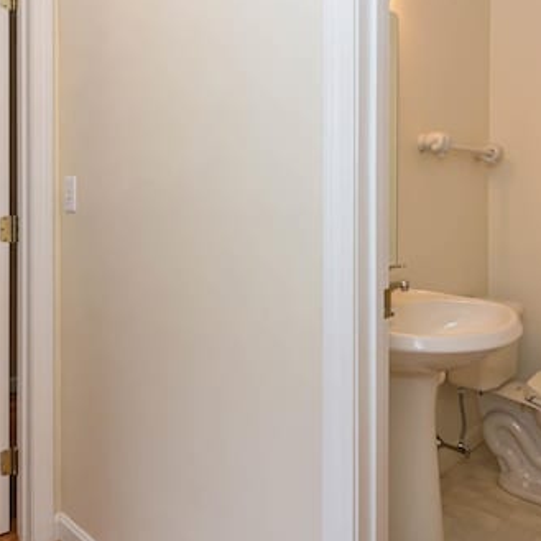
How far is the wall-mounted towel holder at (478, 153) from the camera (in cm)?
210.5
